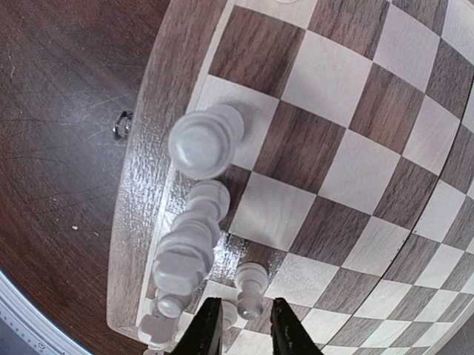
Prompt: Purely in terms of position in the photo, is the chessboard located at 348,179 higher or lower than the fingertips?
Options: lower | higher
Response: higher

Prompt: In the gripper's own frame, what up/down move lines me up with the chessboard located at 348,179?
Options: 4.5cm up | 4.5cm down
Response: 4.5cm up

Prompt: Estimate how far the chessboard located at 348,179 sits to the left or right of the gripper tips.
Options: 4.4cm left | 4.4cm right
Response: 4.4cm right

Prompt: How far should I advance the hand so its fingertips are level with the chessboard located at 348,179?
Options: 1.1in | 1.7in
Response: 1.1in

